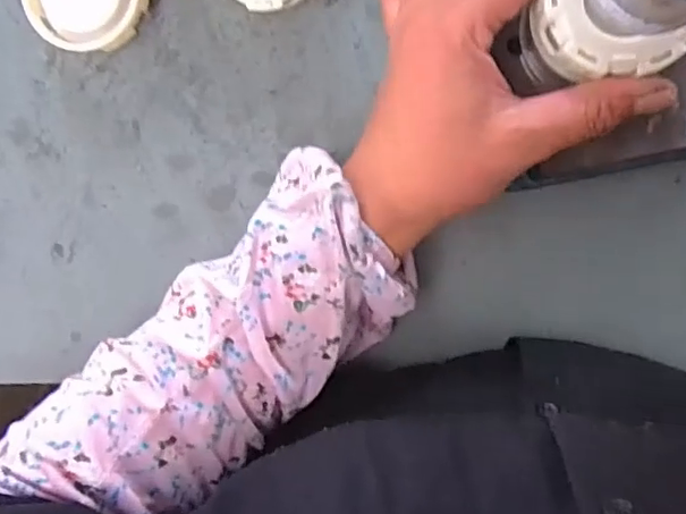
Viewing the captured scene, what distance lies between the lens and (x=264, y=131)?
337 millimetres

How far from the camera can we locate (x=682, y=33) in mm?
244

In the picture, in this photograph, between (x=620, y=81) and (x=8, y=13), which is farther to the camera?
(x=8, y=13)

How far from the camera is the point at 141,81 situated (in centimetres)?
33.9

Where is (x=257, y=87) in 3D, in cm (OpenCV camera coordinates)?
(-4.6, -9.2, 33.6)

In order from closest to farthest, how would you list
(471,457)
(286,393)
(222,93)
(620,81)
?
1. (471,457)
2. (620,81)
3. (286,393)
4. (222,93)

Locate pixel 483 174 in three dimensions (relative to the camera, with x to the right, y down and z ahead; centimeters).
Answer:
(5.8, -3.5, 26.5)

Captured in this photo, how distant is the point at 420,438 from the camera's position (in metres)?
0.234

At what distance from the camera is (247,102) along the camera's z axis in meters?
0.337

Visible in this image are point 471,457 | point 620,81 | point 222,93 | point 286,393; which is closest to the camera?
point 471,457

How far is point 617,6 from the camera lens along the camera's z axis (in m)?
0.209

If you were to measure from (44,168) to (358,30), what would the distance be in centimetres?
19.1

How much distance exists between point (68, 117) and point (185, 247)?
0.324ft

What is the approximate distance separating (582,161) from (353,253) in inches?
4.78

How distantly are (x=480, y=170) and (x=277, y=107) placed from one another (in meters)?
0.125

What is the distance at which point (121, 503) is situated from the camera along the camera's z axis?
264 millimetres

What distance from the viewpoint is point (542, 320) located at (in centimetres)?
33.8

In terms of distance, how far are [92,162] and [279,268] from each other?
146 millimetres

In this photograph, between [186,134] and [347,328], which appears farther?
[186,134]

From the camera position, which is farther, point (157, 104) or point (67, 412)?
point (157, 104)

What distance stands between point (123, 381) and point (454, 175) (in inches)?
6.54

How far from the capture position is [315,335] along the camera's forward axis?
0.281 m

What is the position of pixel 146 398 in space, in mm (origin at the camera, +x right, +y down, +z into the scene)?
(-83, 60, 267)
